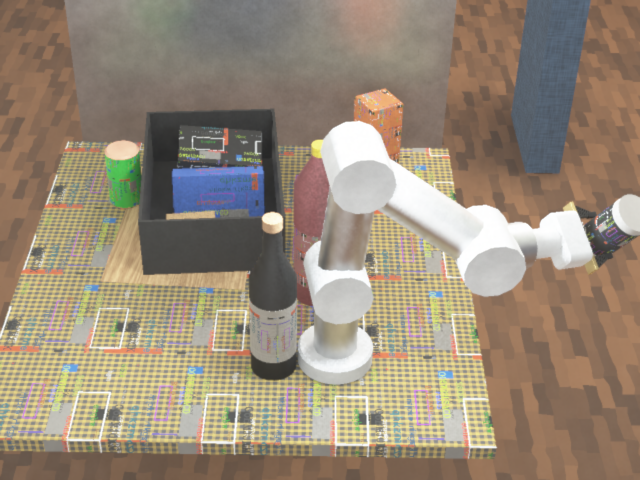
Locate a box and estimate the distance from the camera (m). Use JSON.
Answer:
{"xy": [219, 191], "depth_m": 2.114}

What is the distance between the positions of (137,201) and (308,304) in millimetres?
449

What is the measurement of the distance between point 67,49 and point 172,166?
209.1cm

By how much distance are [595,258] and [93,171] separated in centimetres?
106.9

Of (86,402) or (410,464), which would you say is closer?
(86,402)

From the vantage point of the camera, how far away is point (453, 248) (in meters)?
1.632

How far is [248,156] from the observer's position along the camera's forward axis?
7.045 feet

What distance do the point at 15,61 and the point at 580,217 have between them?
288.6 centimetres

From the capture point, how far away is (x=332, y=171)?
5.173 ft

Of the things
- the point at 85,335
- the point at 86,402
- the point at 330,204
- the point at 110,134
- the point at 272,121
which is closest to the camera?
the point at 330,204

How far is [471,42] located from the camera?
14.139 ft

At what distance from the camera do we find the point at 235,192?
2118 mm

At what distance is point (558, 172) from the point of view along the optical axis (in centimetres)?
357.3

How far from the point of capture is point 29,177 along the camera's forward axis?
3.506 meters

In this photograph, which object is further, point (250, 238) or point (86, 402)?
point (250, 238)

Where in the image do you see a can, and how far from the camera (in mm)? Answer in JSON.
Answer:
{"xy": [123, 174], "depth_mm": 2126}

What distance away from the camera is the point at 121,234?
211.3 cm

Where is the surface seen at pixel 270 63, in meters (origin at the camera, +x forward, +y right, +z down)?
(2.458, -0.110, -0.393)

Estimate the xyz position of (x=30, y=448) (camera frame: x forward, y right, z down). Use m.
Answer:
(1.707, -0.448, 0.323)
